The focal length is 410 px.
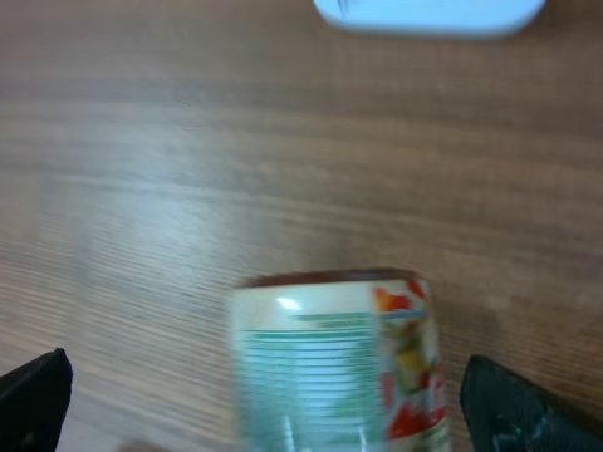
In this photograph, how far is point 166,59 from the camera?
0.21 metres

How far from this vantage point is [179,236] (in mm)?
191

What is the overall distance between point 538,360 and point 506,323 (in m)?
0.02

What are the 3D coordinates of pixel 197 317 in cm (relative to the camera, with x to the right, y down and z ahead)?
(-4.8, 4.2, 18.3)

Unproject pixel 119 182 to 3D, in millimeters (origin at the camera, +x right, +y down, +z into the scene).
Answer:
(-94, -22, 202)

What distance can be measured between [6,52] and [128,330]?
191 millimetres

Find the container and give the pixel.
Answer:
(336, 358)

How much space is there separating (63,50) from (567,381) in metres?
0.29

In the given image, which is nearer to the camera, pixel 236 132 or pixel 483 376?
pixel 483 376

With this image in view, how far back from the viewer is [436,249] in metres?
0.17

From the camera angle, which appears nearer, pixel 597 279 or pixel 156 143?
pixel 597 279

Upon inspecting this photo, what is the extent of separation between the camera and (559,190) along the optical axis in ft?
0.53

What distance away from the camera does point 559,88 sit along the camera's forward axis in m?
0.17

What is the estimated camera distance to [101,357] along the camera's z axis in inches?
7.46

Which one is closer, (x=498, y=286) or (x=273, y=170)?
(x=498, y=286)

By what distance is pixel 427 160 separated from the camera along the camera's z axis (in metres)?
0.17

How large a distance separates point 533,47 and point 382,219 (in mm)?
92

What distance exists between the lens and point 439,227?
169 millimetres
